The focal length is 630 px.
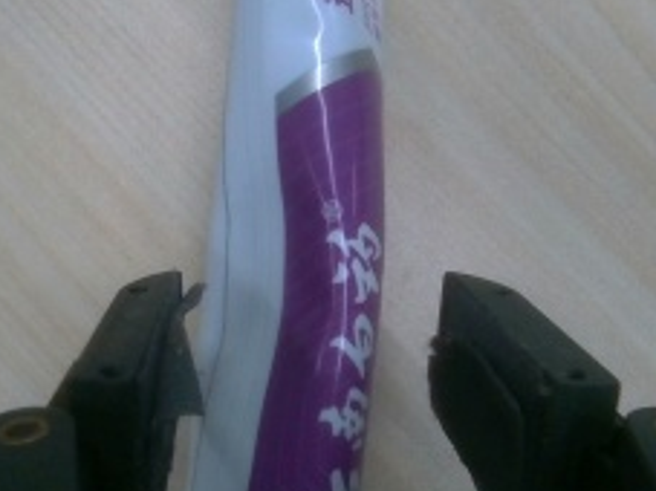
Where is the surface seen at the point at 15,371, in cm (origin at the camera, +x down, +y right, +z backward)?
(2.7, -6.7, -12.7)

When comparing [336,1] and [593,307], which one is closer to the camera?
[336,1]

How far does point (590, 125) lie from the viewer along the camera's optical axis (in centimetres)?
15.3

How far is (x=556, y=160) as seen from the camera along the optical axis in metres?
0.150

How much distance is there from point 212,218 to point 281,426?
0.054 m

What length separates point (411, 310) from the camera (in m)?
0.141

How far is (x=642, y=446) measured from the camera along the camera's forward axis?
0.218 ft

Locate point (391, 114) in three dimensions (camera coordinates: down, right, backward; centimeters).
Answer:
(-3.0, 1.4, -14.7)

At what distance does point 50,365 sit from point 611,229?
128 millimetres

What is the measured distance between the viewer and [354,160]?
109 mm

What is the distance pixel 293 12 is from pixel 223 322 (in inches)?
2.30

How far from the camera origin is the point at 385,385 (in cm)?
13.8

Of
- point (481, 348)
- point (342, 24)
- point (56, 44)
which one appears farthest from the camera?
point (56, 44)

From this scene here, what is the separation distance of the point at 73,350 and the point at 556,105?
122 millimetres

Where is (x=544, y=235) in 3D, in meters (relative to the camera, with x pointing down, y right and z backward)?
(-0.002, 0.048, -0.147)

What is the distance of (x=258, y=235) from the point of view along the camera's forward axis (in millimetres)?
111

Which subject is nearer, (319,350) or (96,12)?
(319,350)

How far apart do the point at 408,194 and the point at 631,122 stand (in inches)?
2.15

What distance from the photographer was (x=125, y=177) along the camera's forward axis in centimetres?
13.7

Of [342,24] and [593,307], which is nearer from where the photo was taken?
[342,24]

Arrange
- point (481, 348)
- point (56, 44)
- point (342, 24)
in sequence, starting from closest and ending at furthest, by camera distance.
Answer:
point (481, 348)
point (342, 24)
point (56, 44)

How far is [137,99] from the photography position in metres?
0.140

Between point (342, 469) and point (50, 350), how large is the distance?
0.229 ft
